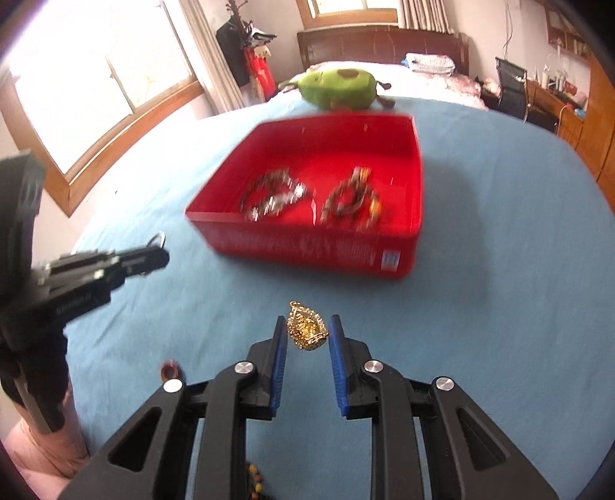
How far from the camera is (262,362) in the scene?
0.081m

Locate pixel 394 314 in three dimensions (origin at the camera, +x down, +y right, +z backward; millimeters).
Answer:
(47, 79, -201)

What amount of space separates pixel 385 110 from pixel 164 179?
0.551 meters

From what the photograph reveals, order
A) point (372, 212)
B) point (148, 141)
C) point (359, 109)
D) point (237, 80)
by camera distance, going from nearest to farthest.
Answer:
point (372, 212), point (359, 109), point (148, 141), point (237, 80)

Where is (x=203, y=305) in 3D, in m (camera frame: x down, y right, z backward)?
(0.050, -0.120, -0.252)

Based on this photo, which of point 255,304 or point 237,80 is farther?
point 237,80

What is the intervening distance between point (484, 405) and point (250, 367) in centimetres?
20.1

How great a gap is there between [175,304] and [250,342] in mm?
122

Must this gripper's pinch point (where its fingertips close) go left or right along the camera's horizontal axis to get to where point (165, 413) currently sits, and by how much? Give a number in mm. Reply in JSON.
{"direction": "left", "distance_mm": 42}

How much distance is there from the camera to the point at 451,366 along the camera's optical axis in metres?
0.161

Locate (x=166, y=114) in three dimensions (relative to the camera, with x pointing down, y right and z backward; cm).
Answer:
(-110.8, -105.3, -127.3)

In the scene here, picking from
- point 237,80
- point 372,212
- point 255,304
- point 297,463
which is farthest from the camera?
point 237,80

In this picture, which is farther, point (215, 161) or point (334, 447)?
point (215, 161)

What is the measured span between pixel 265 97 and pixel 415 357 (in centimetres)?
249.2

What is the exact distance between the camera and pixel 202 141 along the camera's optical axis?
56.6 centimetres

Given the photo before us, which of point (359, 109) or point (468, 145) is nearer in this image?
point (468, 145)

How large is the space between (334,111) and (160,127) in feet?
5.039

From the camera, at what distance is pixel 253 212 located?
1.018ft

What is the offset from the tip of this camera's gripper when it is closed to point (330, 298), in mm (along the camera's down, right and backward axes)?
(-2, 22, -95)

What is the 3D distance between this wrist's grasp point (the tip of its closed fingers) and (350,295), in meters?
0.101

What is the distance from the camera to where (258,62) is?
1.613 m

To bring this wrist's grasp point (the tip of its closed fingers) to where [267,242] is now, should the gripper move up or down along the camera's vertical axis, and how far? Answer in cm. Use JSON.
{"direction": "up", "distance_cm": 5.7}

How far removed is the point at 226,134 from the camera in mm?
544

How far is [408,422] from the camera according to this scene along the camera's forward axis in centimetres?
4.9

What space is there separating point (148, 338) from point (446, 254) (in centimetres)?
36.8

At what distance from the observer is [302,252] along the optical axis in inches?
9.15

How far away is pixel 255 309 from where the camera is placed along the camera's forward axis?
0.235 m
